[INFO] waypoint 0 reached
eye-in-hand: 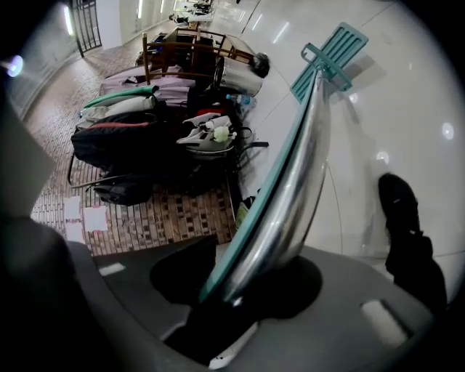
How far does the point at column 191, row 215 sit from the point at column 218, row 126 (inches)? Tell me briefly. Straight line: 26.9 inches.
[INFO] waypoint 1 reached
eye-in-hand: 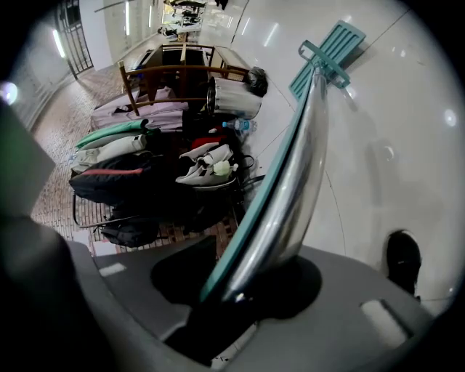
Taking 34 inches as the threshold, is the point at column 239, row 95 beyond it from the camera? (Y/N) N.
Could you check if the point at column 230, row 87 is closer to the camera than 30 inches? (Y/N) Y.
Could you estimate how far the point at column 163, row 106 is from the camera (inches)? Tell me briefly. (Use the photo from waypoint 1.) Its depth is about 26.6 inches.
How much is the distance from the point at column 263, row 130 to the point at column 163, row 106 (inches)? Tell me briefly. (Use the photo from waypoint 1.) Around 31.5 inches, point to point.
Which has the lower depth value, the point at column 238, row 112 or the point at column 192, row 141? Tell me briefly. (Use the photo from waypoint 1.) The point at column 238, row 112, it seems.
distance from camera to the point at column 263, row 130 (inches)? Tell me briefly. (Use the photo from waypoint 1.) Roughly 22.8 inches.
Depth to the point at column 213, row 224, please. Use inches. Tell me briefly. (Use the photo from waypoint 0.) Around 34.5 inches.
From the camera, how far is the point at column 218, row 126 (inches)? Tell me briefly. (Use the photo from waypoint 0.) The camera is 23.8 inches from the point at column 218, row 126.
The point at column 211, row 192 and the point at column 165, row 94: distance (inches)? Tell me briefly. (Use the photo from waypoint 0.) Somewhere around 39.1 inches.
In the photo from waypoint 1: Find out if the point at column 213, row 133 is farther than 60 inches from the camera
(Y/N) N.
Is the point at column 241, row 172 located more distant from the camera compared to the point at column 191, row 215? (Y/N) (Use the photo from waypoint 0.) Y.
